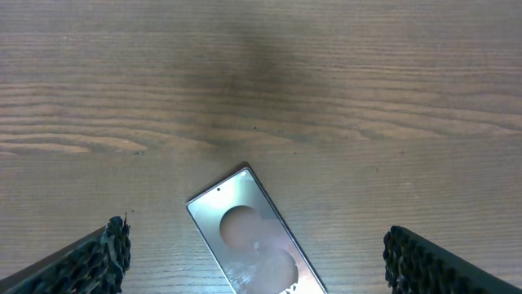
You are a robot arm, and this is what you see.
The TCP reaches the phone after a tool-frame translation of 0.8 cm left, 13.8 cm down and 12.5 cm forward.
